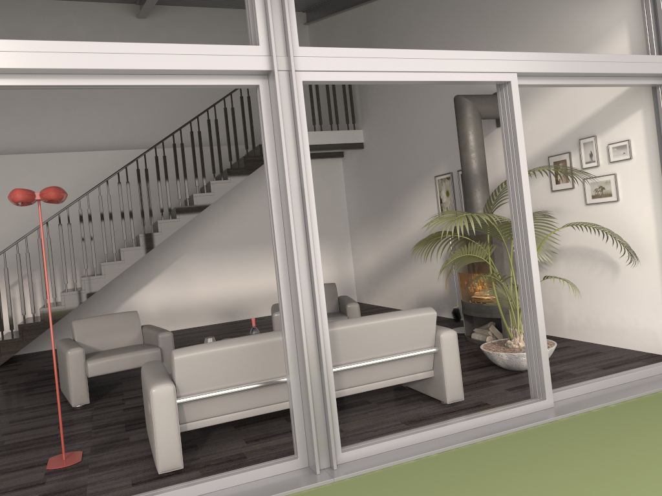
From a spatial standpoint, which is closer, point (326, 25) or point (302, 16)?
point (326, 25)

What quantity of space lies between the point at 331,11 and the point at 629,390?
27.7 ft

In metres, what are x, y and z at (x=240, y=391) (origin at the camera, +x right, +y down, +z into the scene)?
(-0.55, 1.02, 3.51)

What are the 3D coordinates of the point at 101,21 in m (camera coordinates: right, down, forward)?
(-4.08, -3.63, 10.16)

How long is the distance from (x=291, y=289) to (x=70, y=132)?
26.9 feet

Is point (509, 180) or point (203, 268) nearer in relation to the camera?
point (509, 180)

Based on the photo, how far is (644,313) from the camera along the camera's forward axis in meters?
4.90

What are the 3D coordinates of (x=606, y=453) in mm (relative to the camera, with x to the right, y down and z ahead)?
(1441, 1191, 3000)

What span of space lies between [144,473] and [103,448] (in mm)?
693

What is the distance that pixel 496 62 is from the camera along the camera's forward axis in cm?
369

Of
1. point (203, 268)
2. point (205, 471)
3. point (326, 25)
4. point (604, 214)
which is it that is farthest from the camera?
point (326, 25)

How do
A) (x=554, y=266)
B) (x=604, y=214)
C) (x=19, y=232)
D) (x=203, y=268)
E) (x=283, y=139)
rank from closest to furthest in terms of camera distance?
1. (x=283, y=139)
2. (x=604, y=214)
3. (x=554, y=266)
4. (x=19, y=232)
5. (x=203, y=268)

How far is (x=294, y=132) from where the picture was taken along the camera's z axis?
3.17 metres

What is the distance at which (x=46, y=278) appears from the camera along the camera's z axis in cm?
376

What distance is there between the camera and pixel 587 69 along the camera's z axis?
3.98 metres

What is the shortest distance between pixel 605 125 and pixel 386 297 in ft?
16.5

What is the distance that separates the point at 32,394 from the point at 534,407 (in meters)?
4.83

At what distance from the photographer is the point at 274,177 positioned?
3.20 meters

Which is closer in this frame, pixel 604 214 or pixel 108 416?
pixel 108 416

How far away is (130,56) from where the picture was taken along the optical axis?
2.87 meters

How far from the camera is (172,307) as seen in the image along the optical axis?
30.8ft

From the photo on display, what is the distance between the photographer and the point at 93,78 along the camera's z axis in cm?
288

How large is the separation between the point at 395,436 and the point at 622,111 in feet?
11.3
